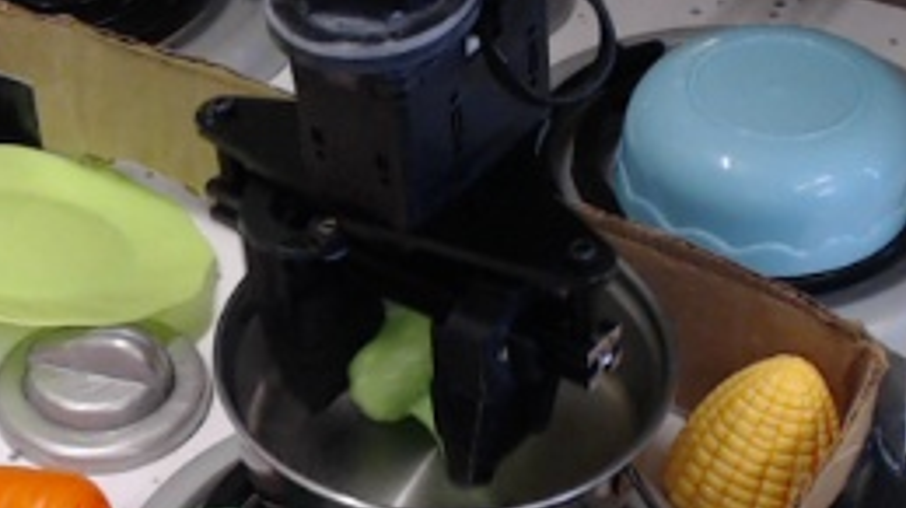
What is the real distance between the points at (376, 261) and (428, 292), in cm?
1.4
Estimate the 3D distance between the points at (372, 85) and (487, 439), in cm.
8.1
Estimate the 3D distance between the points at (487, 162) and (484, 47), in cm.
2.7
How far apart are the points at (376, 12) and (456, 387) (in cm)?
8.1
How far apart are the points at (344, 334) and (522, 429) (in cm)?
4.6
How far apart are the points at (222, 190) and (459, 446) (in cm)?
7.6
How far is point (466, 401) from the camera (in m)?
0.426
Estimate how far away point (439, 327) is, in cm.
41.7
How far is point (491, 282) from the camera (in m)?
0.413
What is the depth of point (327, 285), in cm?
46.2
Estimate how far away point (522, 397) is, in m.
0.449
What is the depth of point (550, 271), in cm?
39.7
